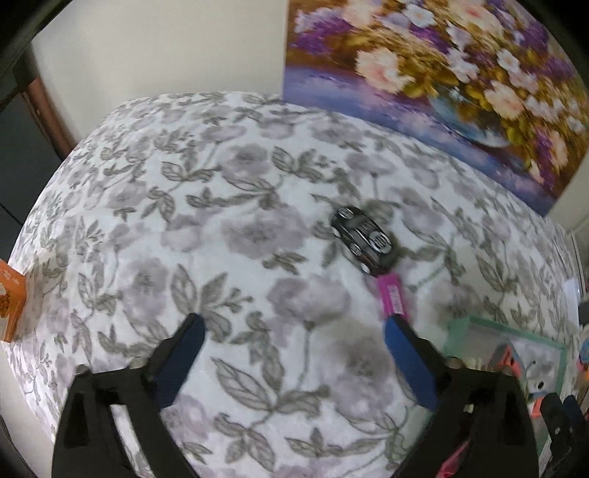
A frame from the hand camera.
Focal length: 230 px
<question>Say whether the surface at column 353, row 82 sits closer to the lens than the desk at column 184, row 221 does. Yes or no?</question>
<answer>no</answer>
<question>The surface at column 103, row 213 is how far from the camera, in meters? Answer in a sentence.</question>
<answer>Along the camera's viewing axis, the surface at column 103, row 213 is 0.222m out.</answer>
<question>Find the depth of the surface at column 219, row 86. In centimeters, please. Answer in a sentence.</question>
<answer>Relative to the camera, the surface at column 219, row 86 sits at a depth of 34.5cm.</answer>
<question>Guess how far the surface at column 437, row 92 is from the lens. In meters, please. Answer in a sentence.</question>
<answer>Measured from the camera, the surface at column 437, row 92 is 0.217m away.</answer>
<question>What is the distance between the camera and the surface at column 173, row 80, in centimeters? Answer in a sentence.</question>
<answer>The range from the camera to the surface at column 173, row 80 is 34.2cm.</answer>
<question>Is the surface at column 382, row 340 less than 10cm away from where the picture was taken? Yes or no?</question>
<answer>no</answer>
